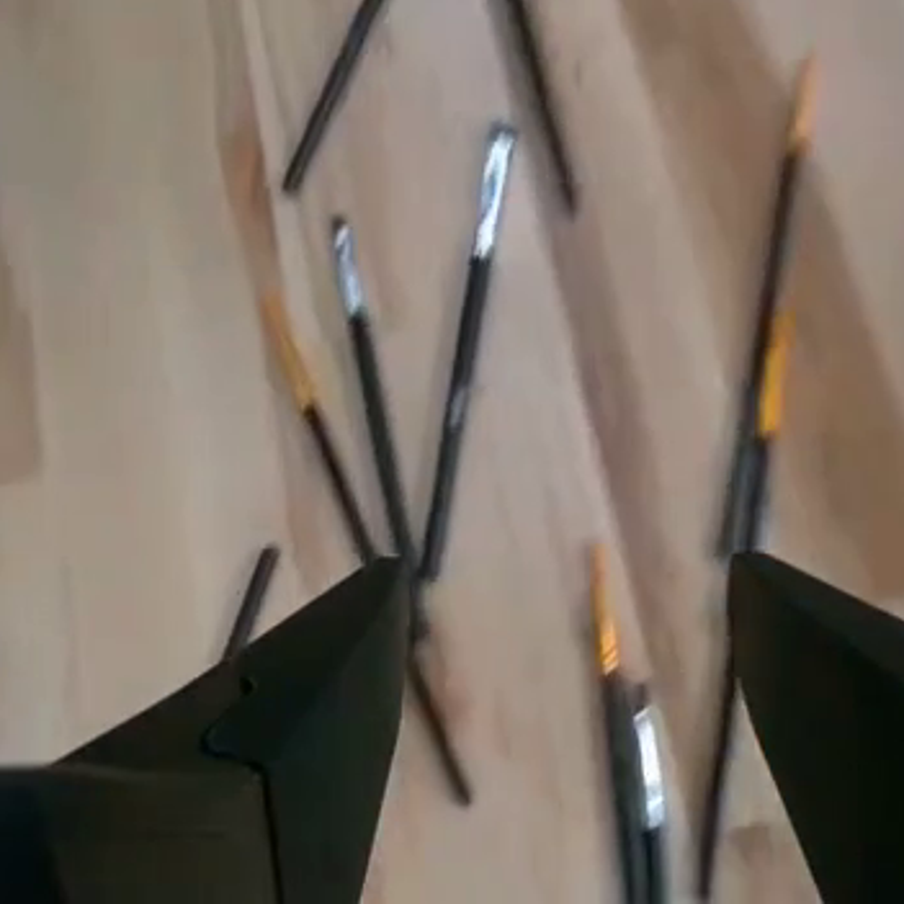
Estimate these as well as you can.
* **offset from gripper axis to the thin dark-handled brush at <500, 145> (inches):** left: 0.5, up: 2.0
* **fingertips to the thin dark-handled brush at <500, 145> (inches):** 8.1
